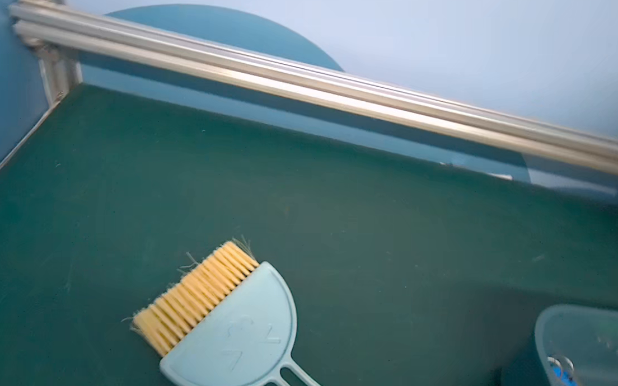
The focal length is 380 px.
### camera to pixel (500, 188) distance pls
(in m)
0.500 m

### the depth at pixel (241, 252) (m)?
0.324 m

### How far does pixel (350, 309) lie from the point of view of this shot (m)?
0.324 m

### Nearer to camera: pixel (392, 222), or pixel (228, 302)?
pixel (228, 302)

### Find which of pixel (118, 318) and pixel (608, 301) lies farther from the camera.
pixel (608, 301)

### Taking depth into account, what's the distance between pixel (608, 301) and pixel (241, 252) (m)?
0.364 m

